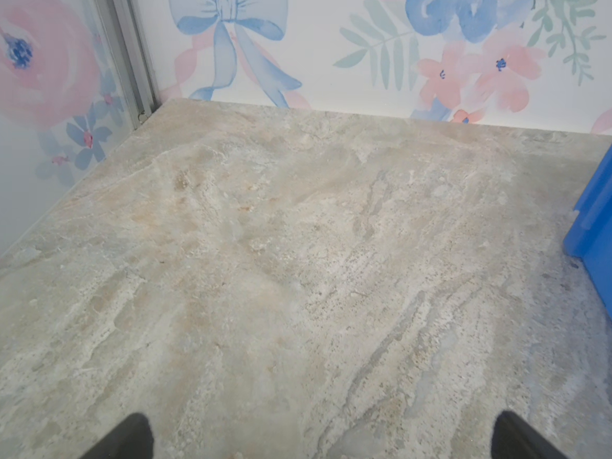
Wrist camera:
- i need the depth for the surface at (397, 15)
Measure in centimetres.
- 39.1 centimetres
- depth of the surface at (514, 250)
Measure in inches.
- 10.4 inches
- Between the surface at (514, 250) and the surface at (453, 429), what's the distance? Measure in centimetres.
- 14.8 centimetres
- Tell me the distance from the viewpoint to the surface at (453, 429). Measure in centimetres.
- 17.4 centimetres
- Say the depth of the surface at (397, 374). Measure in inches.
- 7.7 inches
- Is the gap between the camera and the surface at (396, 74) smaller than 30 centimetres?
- No
